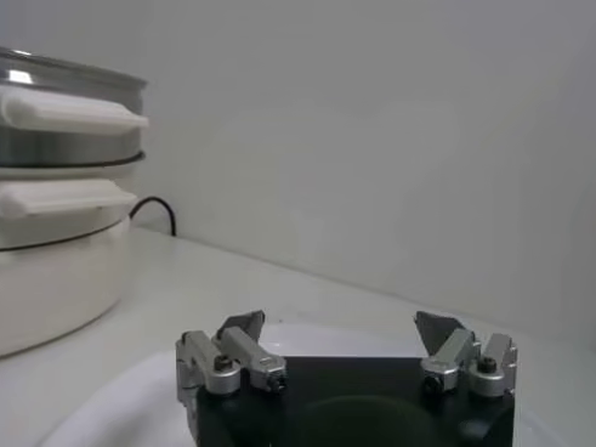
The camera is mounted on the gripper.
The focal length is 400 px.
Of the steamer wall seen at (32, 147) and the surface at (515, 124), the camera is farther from the surface at (515, 124).
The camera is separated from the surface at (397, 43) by forty-eight centimetres.
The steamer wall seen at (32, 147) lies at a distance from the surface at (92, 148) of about four centimetres.
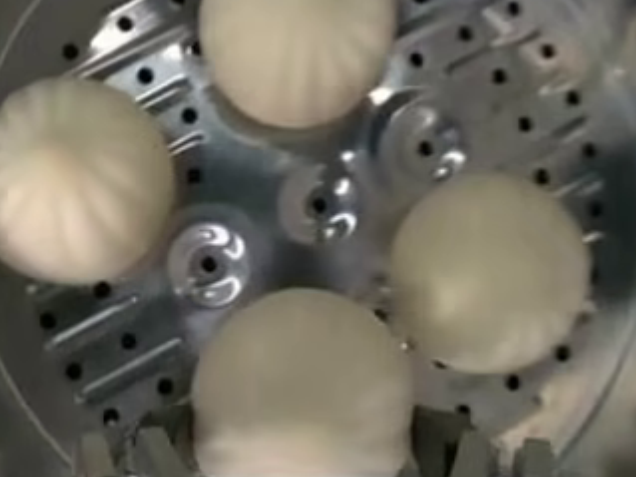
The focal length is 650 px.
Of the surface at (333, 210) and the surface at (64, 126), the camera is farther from the surface at (333, 210).
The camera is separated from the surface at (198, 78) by twenty-seven centimetres.
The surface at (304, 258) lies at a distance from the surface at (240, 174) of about four centimetres.
